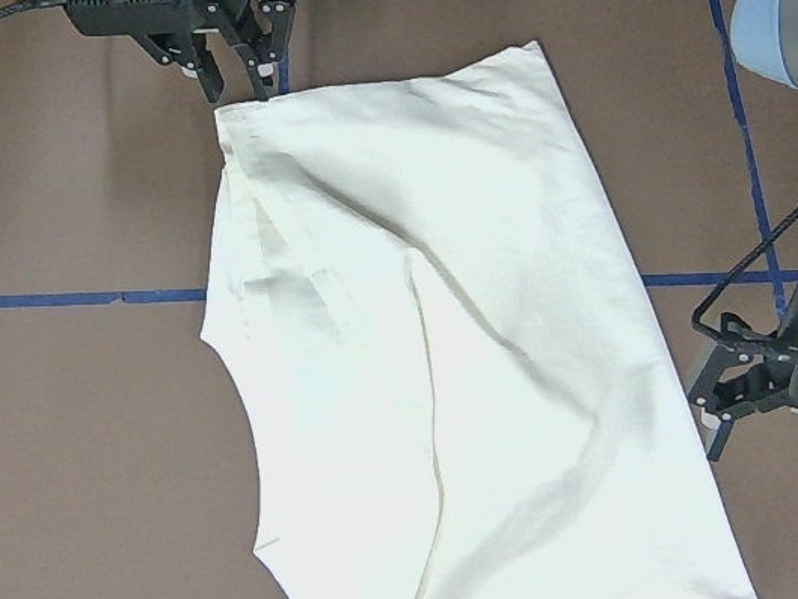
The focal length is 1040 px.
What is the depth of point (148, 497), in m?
0.77
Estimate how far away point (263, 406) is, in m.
0.79
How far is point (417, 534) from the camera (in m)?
0.75
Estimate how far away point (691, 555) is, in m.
0.74
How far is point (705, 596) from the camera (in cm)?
72.7
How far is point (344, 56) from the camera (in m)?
0.92
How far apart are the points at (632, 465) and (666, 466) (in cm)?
3.2
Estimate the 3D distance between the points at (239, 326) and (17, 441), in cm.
18.3
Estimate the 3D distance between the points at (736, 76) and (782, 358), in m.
0.37
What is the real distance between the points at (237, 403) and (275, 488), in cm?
7.0
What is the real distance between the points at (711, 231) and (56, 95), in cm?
56.7
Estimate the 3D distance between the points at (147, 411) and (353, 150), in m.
0.27
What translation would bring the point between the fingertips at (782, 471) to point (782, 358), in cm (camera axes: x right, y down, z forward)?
-2.2, -8.5, -5.4
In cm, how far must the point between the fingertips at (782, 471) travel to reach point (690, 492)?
10.3
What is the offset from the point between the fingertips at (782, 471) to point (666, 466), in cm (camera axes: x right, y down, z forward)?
-4.9, 2.5, 9.3
